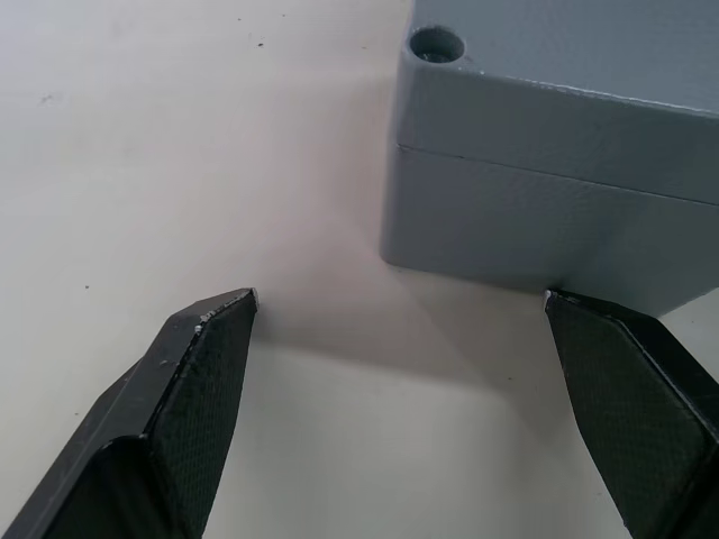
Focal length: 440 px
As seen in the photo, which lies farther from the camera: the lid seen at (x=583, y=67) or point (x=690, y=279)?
Point (x=690, y=279)

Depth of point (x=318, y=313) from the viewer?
10.2 centimetres

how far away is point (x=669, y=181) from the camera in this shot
6.5 centimetres

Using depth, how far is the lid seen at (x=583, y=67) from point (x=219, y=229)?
8.6 centimetres

